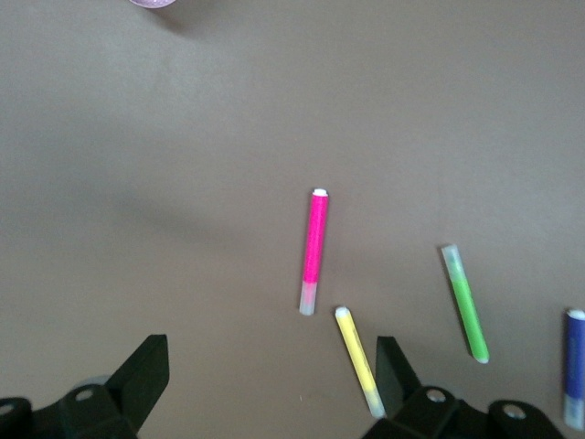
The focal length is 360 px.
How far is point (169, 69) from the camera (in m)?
0.354
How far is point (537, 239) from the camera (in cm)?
35.8
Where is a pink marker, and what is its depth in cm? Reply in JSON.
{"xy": [314, 248], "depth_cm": 36.2}
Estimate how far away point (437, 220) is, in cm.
36.2
